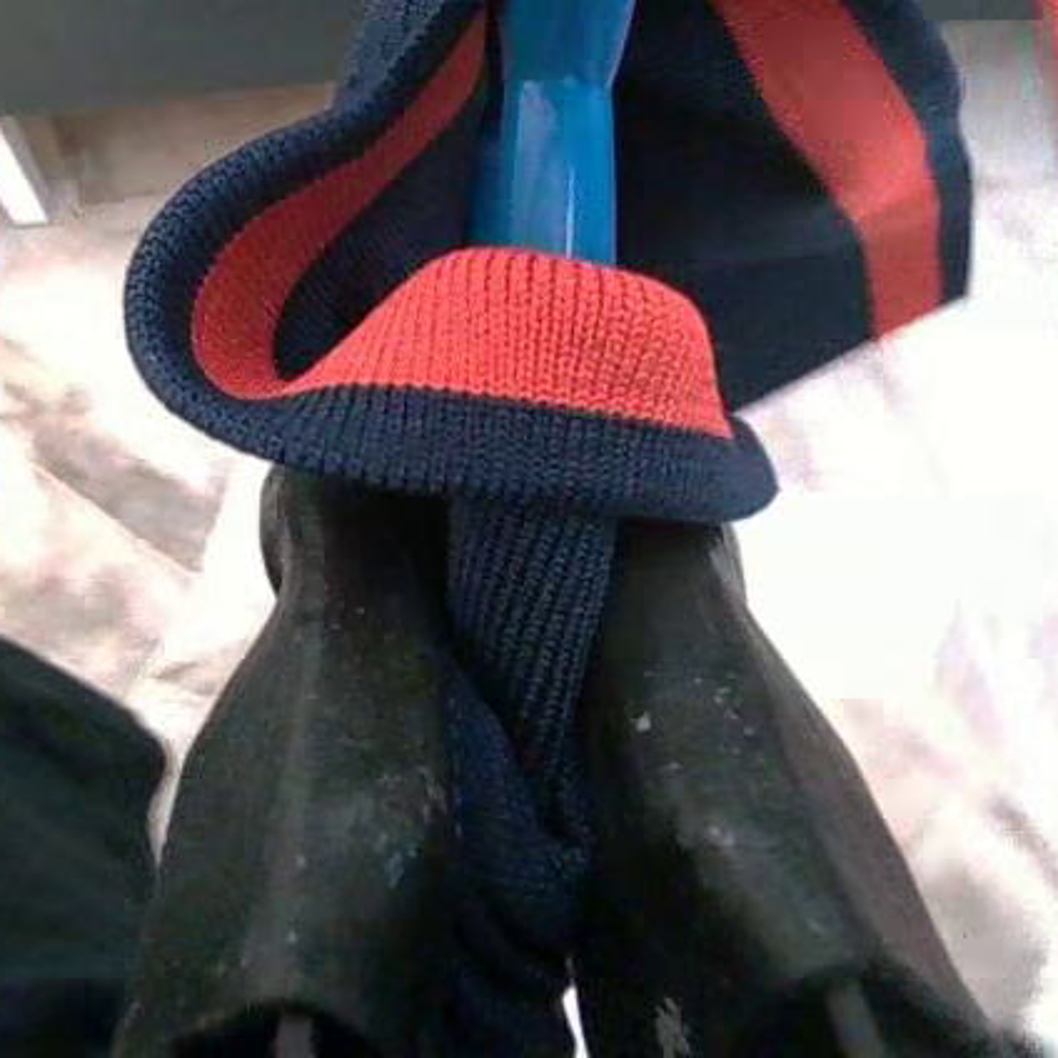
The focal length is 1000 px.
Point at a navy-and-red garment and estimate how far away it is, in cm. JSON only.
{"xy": [318, 315], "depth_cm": 8.9}
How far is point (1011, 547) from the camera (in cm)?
82.1
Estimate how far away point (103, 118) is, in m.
1.11
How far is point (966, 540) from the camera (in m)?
0.83
